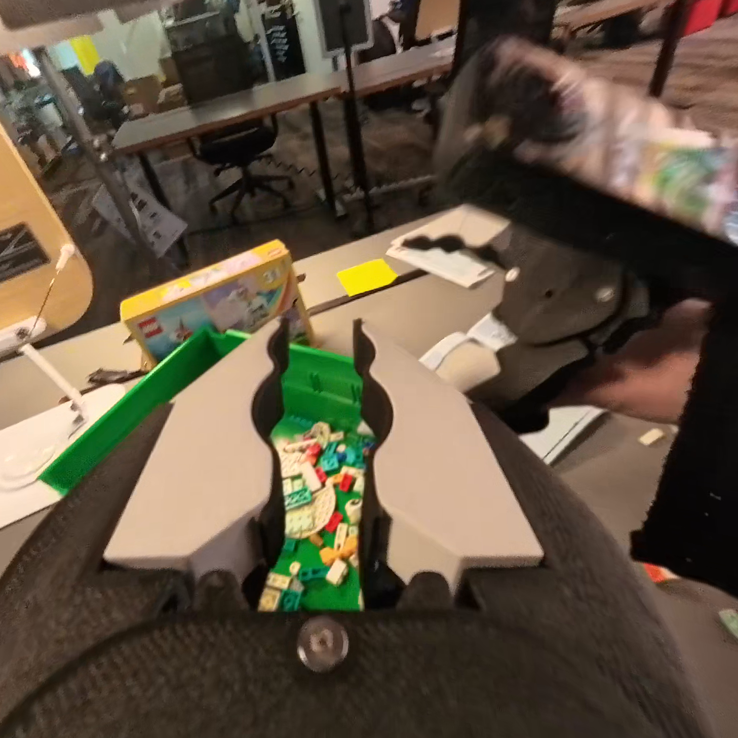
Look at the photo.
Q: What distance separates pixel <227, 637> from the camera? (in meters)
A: 0.049 m
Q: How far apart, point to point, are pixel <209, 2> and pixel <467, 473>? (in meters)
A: 6.512 m
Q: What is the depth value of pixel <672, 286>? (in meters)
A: 0.143 m
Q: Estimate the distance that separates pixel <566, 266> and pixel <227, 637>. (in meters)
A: 0.170 m
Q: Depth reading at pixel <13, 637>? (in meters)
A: 0.049 m
